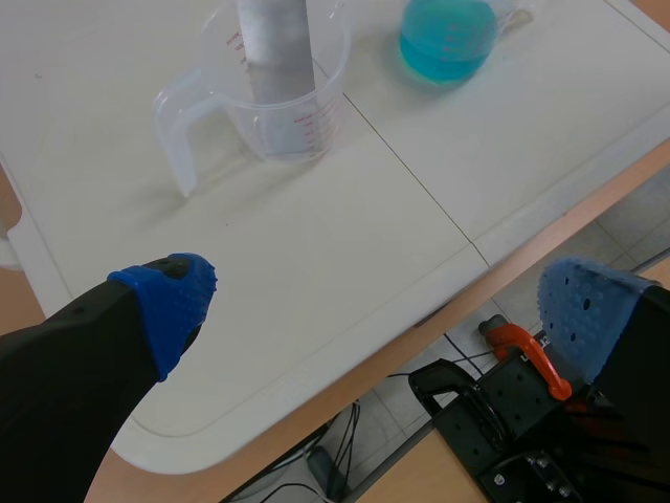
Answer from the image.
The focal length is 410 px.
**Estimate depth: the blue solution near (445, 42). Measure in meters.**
0.299

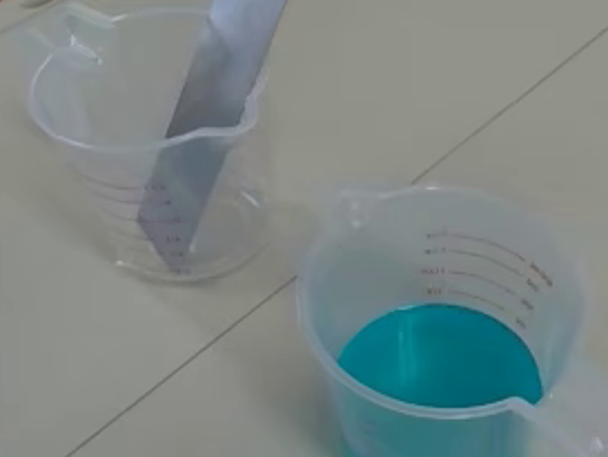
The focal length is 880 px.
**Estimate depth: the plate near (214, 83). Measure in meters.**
0.371

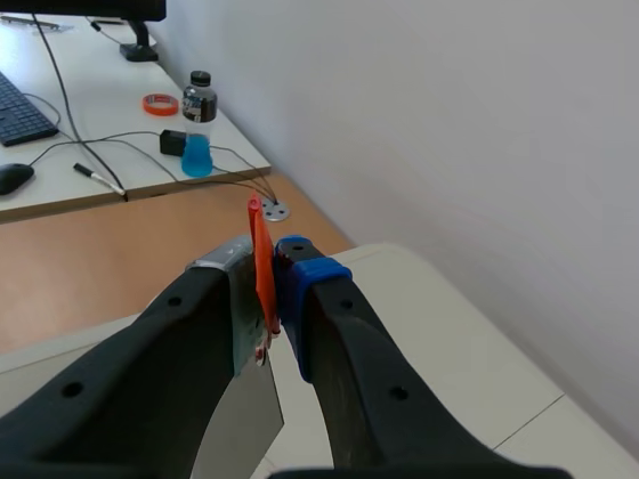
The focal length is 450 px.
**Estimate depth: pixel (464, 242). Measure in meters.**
0.702

